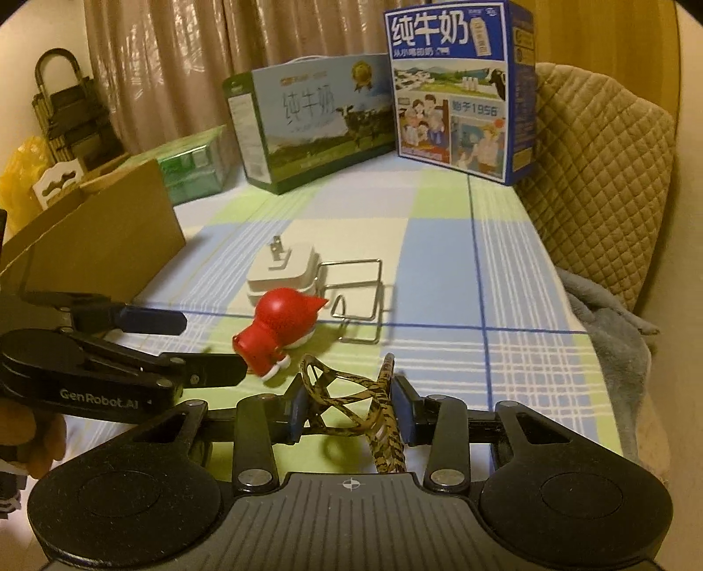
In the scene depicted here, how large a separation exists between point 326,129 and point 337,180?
3.53 inches

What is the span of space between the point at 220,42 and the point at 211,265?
141.1 cm

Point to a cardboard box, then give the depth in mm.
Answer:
(101,251), 269 mm

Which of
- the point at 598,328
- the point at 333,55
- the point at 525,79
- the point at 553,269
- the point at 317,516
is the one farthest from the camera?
the point at 333,55

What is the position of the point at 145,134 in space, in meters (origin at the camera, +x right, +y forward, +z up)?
(-1.171, 1.412, 0.957)

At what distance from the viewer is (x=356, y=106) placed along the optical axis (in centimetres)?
49.0

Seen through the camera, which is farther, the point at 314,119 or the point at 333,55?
the point at 333,55

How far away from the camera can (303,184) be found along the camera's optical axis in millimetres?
502

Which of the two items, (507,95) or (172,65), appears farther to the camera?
(172,65)

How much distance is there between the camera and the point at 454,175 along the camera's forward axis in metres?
0.470

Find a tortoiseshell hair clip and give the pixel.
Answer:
(352, 404)

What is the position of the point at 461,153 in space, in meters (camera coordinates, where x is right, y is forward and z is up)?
(0.170, 0.454, 0.232)

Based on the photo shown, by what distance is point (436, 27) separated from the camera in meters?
0.340

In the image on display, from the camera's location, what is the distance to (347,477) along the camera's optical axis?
2.30 inches

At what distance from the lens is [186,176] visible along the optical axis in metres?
0.503

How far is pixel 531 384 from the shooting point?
19.0 cm

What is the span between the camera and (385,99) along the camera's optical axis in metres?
0.519

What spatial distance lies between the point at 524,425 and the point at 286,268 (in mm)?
233

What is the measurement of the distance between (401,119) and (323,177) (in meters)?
0.175
